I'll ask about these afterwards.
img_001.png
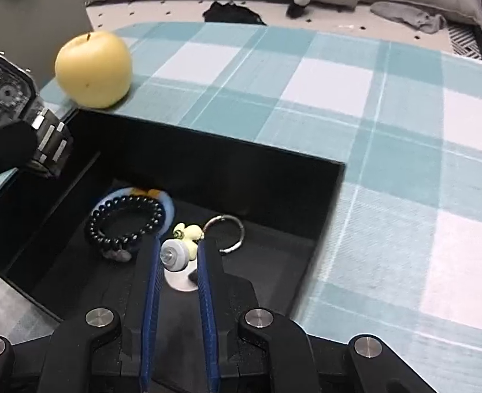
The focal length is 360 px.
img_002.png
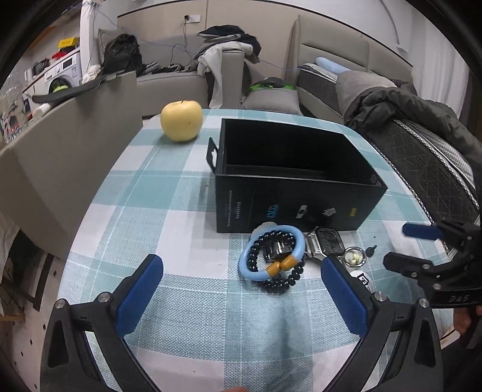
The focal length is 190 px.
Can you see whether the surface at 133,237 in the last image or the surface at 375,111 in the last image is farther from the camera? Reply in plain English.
My answer is the surface at 375,111 in the last image.
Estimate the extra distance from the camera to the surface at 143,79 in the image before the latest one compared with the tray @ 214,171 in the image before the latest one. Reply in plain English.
14.8 cm behind.
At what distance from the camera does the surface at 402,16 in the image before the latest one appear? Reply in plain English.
Around 103.1 cm.
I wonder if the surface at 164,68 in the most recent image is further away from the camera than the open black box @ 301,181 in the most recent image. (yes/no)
Yes.
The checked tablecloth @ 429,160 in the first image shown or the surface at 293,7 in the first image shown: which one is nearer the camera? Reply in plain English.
The checked tablecloth @ 429,160 in the first image shown, it seems.
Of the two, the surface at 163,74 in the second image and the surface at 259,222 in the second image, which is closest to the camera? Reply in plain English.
The surface at 259,222 in the second image, it seems.
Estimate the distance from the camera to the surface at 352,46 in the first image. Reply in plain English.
It's about 34.9 cm away.
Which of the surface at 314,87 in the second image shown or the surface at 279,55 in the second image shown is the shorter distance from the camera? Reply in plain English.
the surface at 314,87 in the second image shown
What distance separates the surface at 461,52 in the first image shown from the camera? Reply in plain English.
Maybe 91.4 cm.
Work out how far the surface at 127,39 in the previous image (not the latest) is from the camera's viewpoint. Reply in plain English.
I'd say 41.1 cm.
